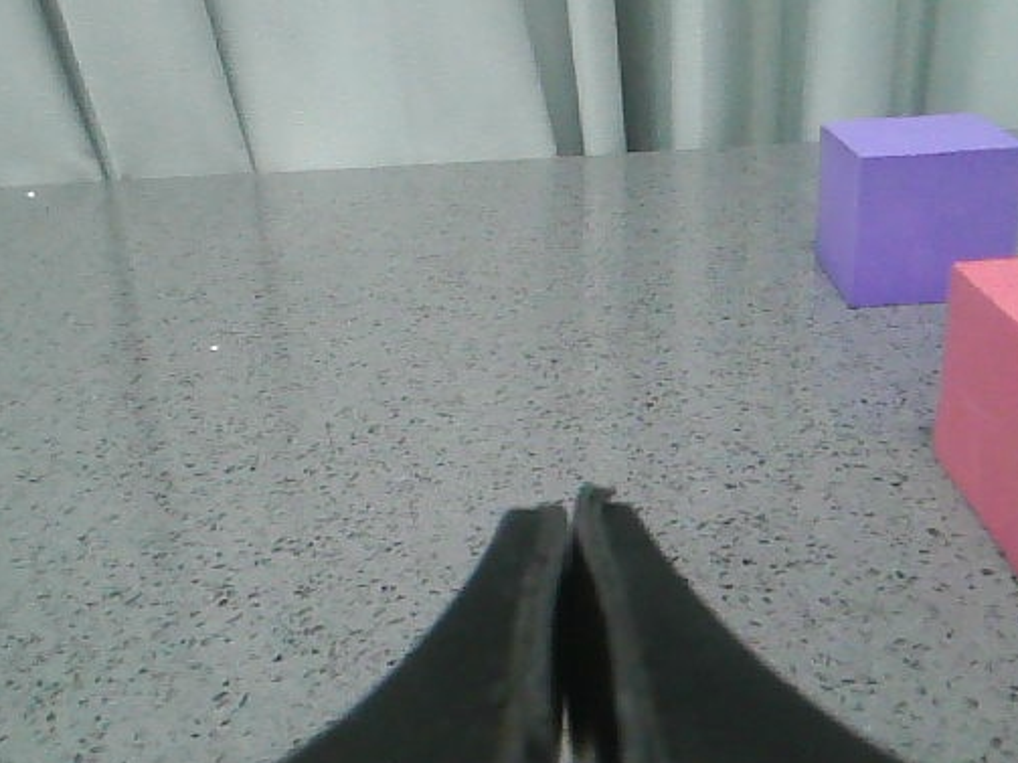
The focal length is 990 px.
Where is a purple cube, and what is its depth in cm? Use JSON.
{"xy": [919, 193], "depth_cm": 36.4}
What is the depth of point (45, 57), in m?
0.614
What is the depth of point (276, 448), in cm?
31.3
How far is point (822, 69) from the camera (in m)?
0.623
